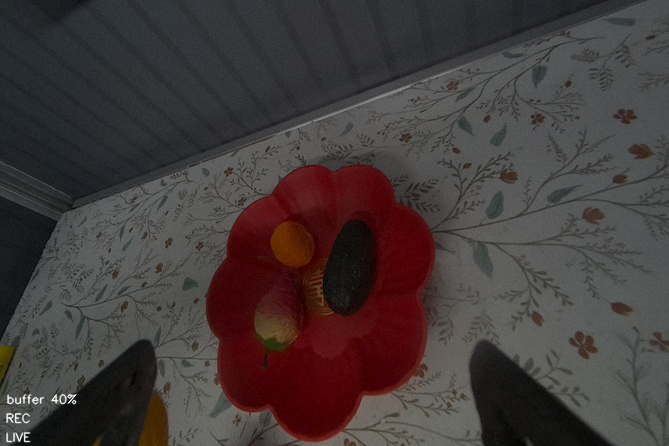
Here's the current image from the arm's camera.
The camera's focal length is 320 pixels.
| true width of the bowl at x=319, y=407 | 25 cm |
